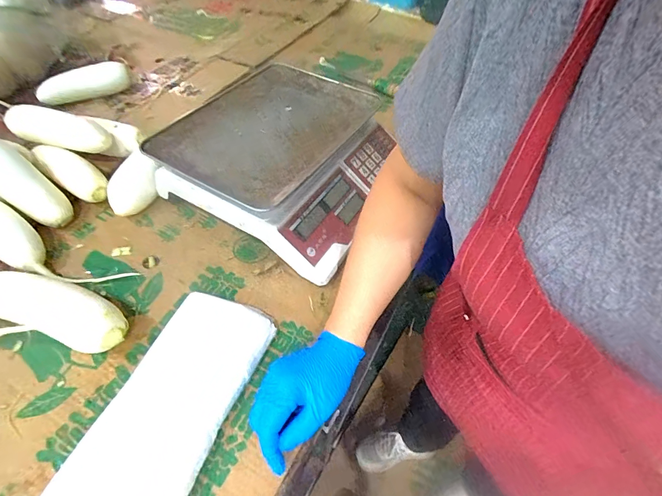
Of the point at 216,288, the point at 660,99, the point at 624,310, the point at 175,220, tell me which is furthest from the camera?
the point at 175,220

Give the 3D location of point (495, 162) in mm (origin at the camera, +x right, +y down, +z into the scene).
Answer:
(115, -60, 248)

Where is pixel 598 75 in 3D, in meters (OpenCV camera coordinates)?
(0.137, -0.088, 0.182)

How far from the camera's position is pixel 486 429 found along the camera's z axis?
587mm

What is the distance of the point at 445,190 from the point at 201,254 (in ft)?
1.216

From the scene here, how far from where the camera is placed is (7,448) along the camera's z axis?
0.367 m

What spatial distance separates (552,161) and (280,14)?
102.3 cm

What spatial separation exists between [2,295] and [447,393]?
0.671m

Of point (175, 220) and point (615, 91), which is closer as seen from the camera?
point (615, 91)

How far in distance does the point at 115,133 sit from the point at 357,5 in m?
0.816

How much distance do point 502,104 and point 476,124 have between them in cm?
2.2

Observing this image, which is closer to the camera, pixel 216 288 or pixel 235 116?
pixel 216 288

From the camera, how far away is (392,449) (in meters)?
1.040

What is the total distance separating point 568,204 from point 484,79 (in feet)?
0.319

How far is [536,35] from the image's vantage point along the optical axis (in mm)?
207

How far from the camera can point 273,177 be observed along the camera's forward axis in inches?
19.33

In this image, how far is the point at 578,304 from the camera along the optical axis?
8.72 inches

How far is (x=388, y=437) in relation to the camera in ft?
3.510

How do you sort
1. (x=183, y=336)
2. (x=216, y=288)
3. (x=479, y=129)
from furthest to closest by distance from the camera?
1. (x=216, y=288)
2. (x=183, y=336)
3. (x=479, y=129)

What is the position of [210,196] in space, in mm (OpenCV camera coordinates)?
(-165, -71, 487)

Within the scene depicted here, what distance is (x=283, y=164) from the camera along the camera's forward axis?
0.508 meters

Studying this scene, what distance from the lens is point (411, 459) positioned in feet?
3.513
